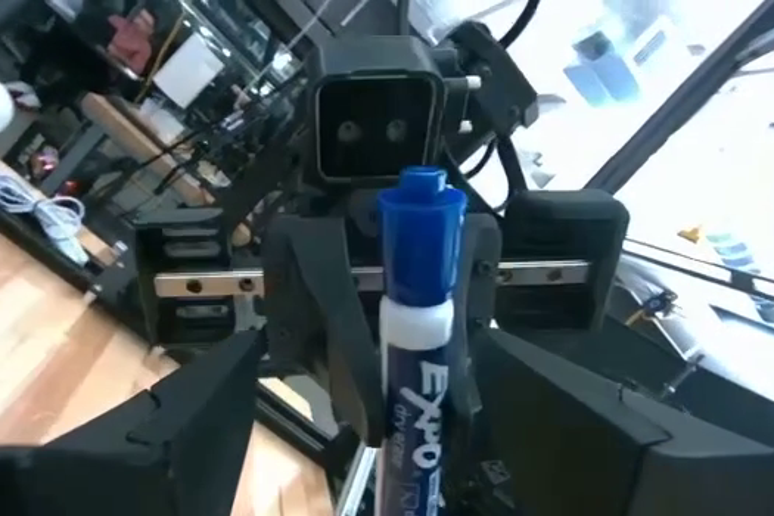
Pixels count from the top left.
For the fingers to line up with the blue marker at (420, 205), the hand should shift 1 cm to the right.
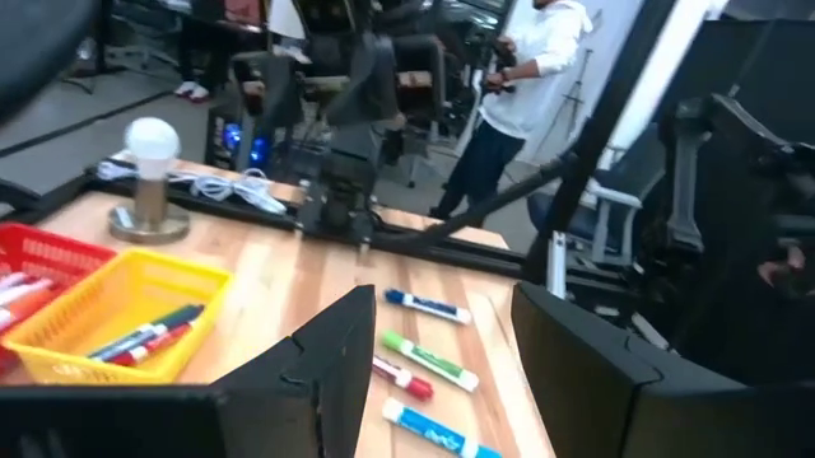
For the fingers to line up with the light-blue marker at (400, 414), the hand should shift 2 cm to the left.
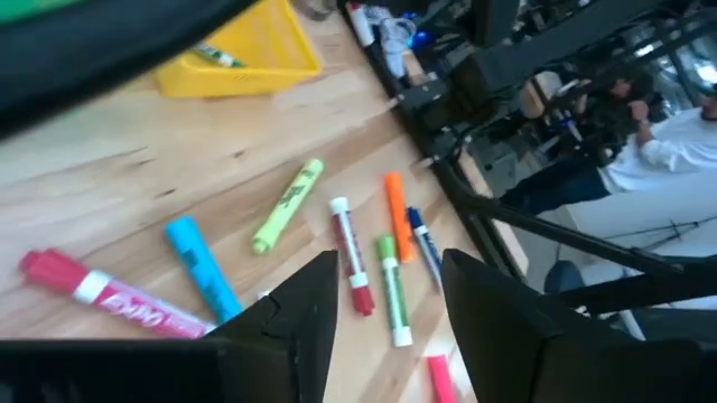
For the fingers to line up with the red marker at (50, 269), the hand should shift 17 cm to the left.
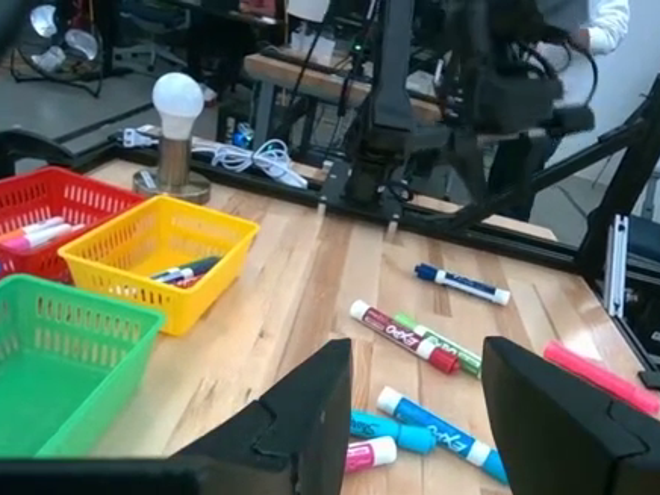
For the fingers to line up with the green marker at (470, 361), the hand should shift 8 cm to the right.
